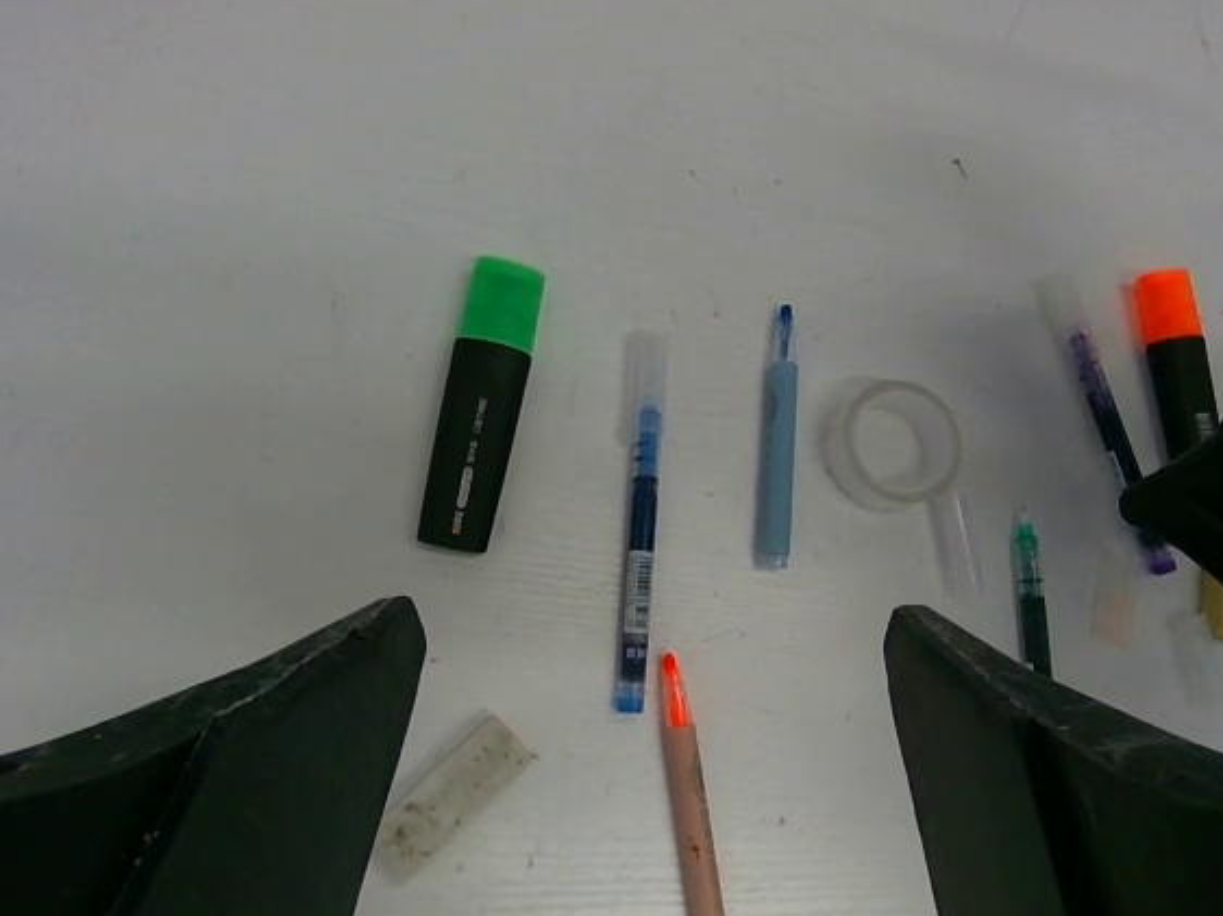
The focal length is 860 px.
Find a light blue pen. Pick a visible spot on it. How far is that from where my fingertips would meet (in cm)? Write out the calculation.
Where the fingertips would meet: pixel (649, 622), depth ≈ 14.9 cm
Light blue pen: pixel (780, 377), depth ≈ 33.5 cm
Ahead = object depth − fingertip depth = 33.5 − 14.9 = 18.6 cm
Right of the fingertips ≈ 4.5 cm
Down from the fingertips ≈ -7.5 cm
Total distance = √(ahead² + right² + down²) = √(18.6² + 4.5² + (-7.5)²) = 20.6 cm
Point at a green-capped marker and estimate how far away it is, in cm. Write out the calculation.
Pixel: (490, 360)
Opposite edges: (451, 547), (511, 261)
Size in pixels = √((511 − 451)² + (547 − 261)²) = 292 px
Physical size ≈ 10.5 cm
Depth = focal length × physical size ÷ size in pixels = 860 × 10.5 ÷ 292 = 30.9 cm
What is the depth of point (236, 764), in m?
0.09
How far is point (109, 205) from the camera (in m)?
0.29
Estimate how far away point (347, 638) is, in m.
0.12
